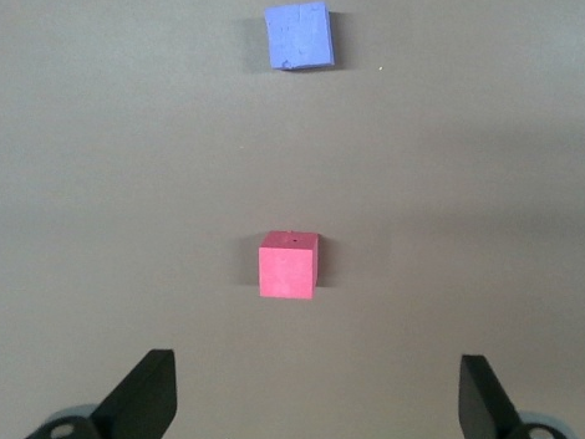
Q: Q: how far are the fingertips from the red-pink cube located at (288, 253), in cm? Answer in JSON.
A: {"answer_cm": 37.2}
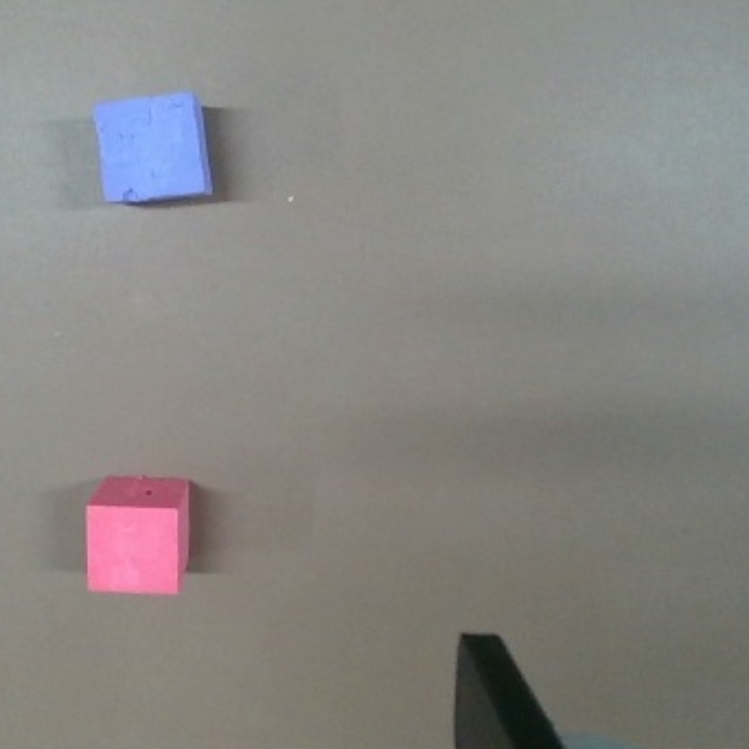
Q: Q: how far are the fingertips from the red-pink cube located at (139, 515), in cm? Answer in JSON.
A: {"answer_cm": 38.7}
